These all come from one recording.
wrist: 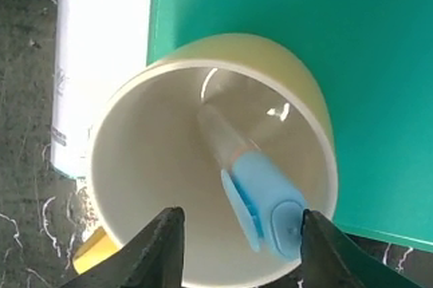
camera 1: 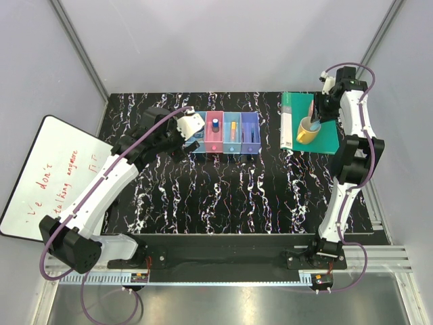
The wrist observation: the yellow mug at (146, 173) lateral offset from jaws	Left: 3.6 centimeters
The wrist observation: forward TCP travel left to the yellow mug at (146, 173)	4.4 centimeters
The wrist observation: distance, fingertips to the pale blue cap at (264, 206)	0.9 centimeters
